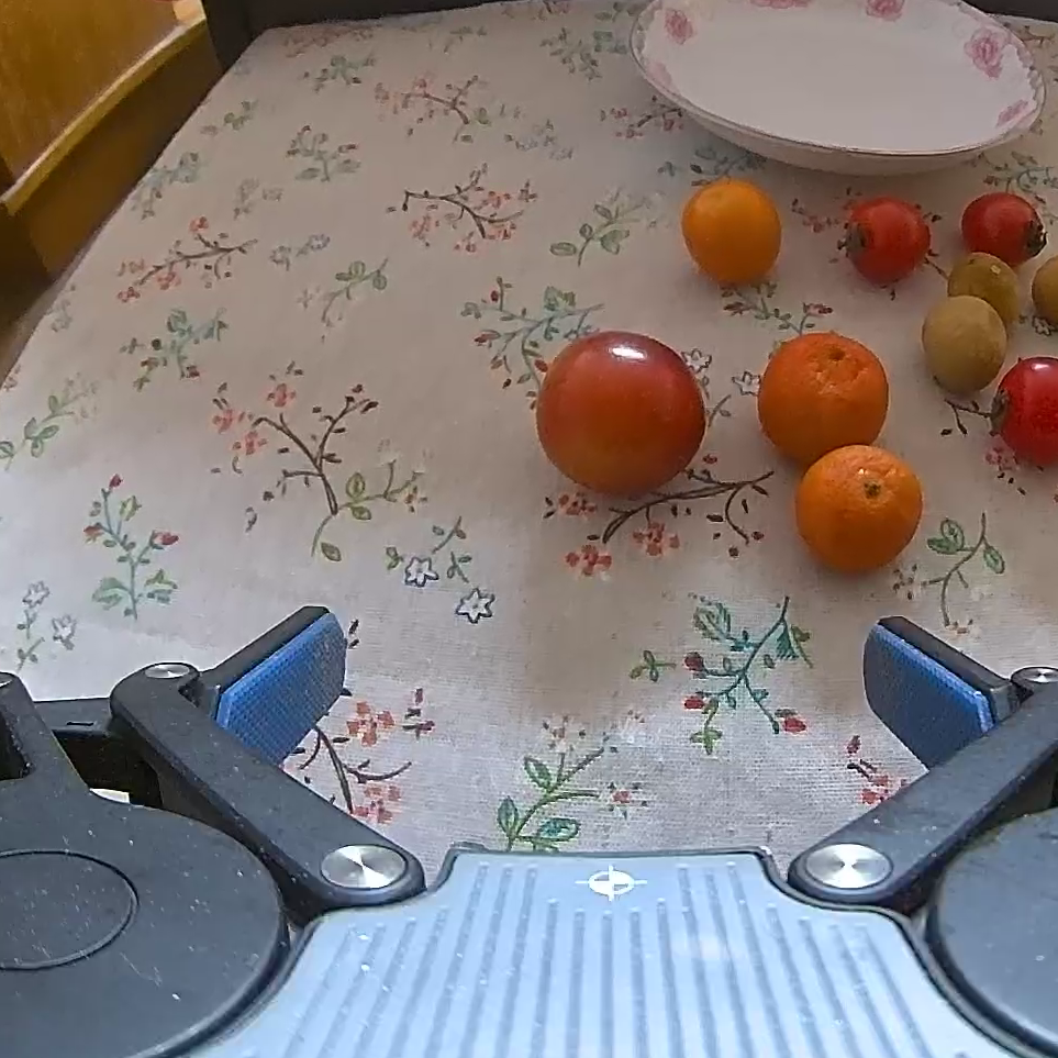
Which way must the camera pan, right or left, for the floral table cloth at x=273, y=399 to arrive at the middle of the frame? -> Left
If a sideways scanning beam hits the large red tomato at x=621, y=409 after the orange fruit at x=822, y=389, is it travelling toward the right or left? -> Left
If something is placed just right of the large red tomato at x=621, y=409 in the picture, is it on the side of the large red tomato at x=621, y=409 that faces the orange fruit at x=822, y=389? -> Yes
